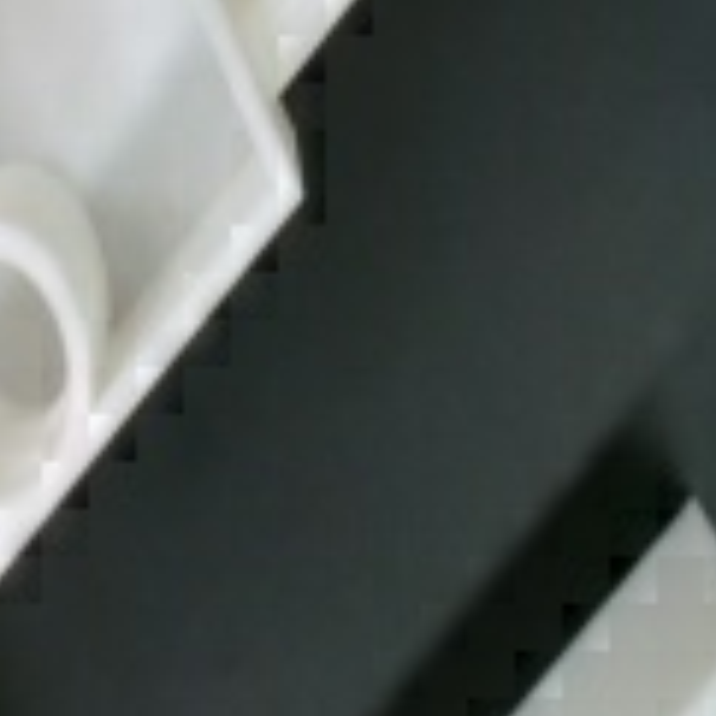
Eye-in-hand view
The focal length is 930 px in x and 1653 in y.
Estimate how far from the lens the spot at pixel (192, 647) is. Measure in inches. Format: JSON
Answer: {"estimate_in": 8.0}
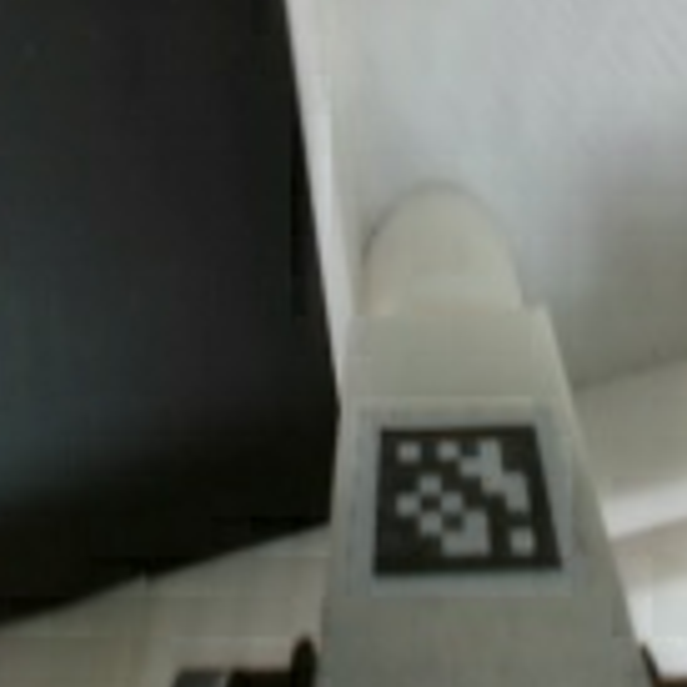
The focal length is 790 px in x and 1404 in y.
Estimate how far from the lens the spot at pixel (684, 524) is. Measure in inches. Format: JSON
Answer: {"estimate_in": 5.5}
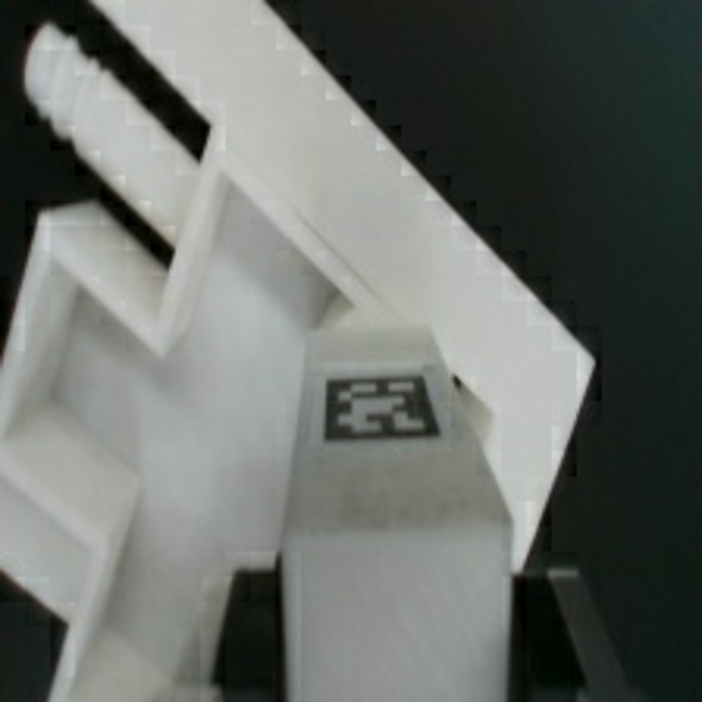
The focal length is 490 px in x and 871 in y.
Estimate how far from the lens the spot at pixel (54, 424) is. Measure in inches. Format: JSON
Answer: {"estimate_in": 5.6}
